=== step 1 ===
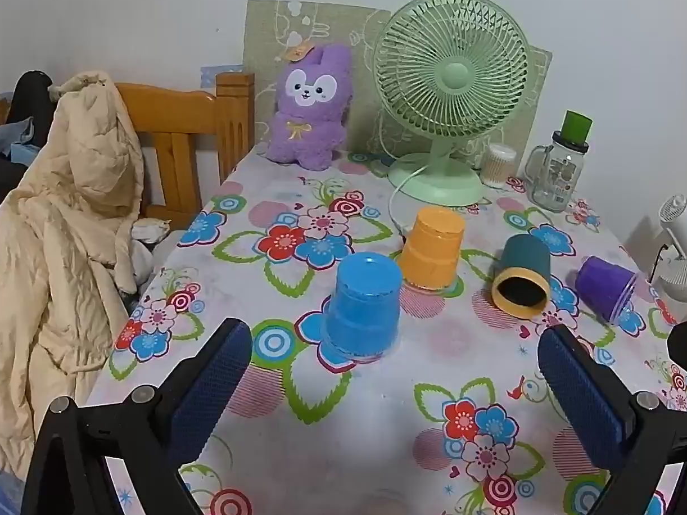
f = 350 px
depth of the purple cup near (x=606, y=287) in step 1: 36.4 cm
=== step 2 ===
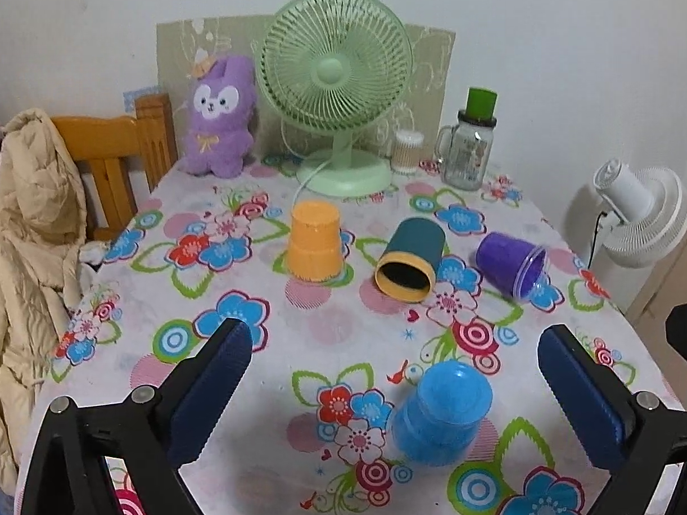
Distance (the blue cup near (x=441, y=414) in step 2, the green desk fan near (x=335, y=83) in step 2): 39.9 cm
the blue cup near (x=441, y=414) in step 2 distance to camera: 19.8 cm
